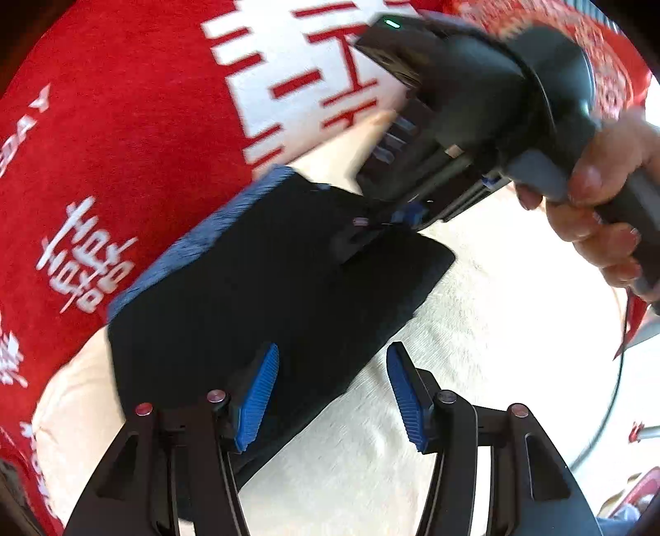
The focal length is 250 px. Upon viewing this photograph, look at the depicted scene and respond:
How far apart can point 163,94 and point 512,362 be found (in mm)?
443

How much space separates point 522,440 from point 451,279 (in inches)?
7.06

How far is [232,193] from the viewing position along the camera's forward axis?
33.1cm

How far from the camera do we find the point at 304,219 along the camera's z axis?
20.2 cm

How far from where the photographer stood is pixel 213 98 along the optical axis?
22.0cm

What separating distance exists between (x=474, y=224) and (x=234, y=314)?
0.243m

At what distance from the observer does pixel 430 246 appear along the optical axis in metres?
0.154

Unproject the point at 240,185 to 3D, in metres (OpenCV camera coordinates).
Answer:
(-0.131, -0.137, 0.331)

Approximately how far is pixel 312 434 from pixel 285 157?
13.82 inches

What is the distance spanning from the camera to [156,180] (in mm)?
240

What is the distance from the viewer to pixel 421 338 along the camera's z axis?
0.641 feet

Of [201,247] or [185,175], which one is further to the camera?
[185,175]

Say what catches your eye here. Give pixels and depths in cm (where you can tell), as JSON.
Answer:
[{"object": "thin cable", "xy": [615, 392]}, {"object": "black pants", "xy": [268, 280], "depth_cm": 18.9}, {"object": "blue patterned waistband", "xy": [194, 243], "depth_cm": 21.4}]

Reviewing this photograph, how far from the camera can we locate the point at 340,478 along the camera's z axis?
0.156 m

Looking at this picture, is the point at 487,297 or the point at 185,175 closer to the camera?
the point at 487,297

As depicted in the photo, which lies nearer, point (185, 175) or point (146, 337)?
point (146, 337)

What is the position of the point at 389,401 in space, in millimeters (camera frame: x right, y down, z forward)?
(43, 92, 177)

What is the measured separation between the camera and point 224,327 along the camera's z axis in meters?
0.178
